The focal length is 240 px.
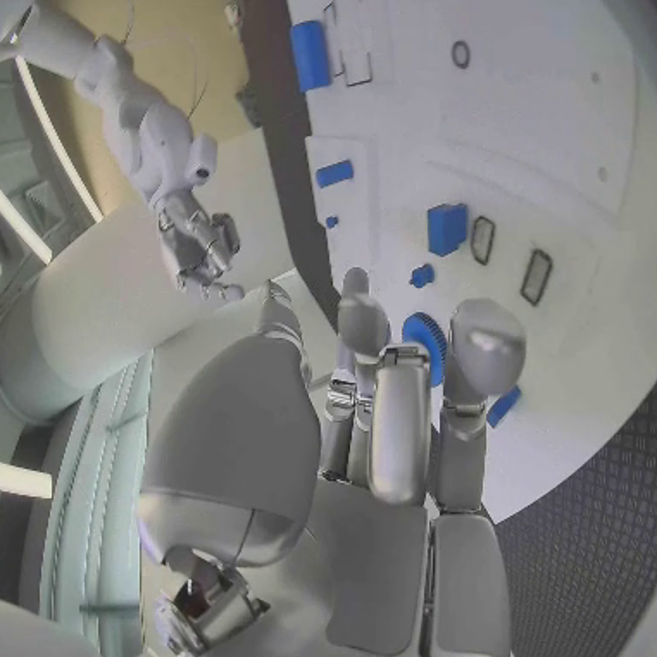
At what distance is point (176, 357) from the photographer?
4.714ft

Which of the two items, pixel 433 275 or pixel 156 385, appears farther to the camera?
pixel 156 385

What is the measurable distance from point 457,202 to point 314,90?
22.3 cm

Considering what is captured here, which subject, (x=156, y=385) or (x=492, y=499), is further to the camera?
(x=156, y=385)

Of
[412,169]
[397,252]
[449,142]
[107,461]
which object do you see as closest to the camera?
[449,142]

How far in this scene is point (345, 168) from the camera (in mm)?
212

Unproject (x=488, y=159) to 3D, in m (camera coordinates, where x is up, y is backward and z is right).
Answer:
(0.071, -0.097, 0.085)

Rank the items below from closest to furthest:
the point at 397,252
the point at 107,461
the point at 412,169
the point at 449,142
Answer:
the point at 449,142 → the point at 412,169 → the point at 397,252 → the point at 107,461

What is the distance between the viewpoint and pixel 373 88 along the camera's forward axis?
157mm

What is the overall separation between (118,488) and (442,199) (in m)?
1.835

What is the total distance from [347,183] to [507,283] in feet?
0.594

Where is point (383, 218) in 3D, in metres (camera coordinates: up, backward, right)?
(0.087, -0.221, 0.055)

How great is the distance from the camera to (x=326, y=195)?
29.3 cm

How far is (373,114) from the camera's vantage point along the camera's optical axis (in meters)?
0.173

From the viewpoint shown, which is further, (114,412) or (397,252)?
(114,412)

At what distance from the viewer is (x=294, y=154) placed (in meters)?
0.397

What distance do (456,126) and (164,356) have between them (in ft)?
6.291

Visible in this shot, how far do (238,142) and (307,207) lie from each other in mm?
849

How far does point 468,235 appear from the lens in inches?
5.15

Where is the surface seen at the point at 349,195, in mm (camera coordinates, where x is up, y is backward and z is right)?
(117, -245, 24)

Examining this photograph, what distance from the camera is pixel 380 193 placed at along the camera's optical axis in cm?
21.0

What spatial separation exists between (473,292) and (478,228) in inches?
1.48

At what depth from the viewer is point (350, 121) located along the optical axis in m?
0.204
